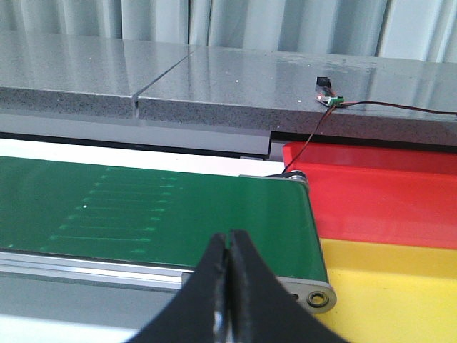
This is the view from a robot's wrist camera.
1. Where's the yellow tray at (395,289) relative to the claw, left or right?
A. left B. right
B.
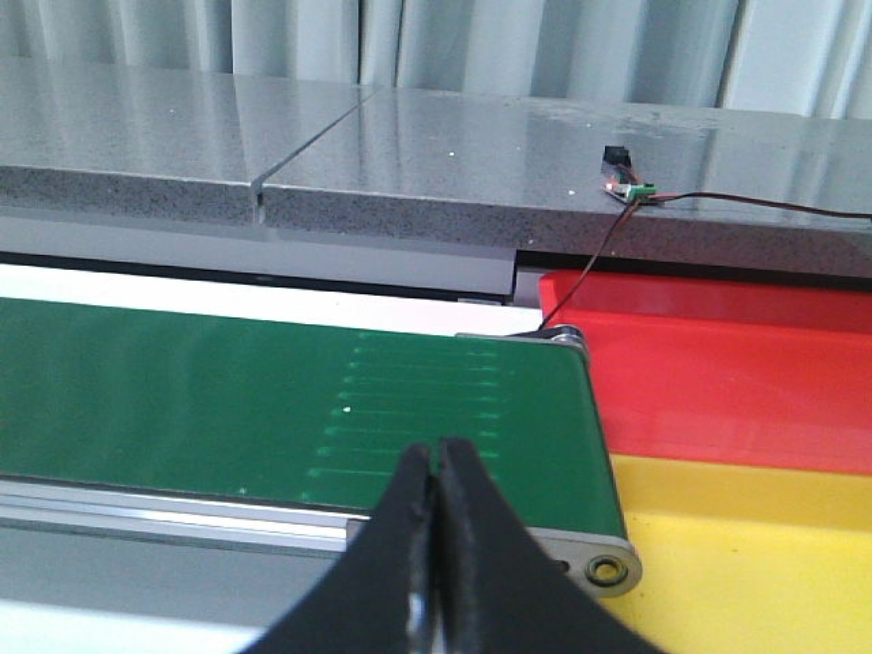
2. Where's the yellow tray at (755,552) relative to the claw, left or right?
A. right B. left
A.
